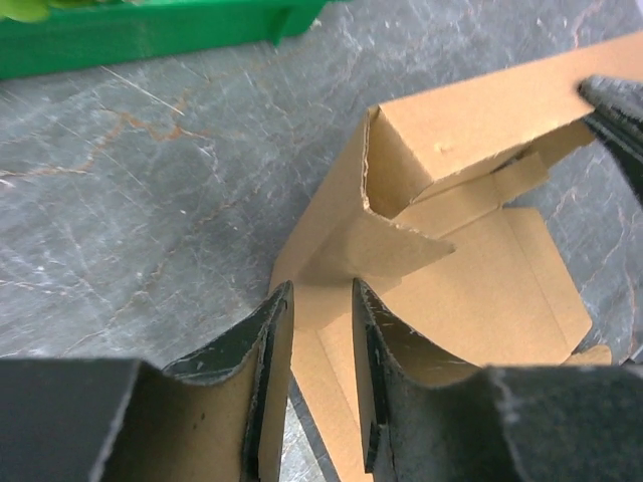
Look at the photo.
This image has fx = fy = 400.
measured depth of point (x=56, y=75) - 19.8 cm
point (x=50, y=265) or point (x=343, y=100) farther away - point (x=343, y=100)
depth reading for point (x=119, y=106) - 20.8 cm
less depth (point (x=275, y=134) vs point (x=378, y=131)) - point (x=378, y=131)
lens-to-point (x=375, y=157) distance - 13.2 cm
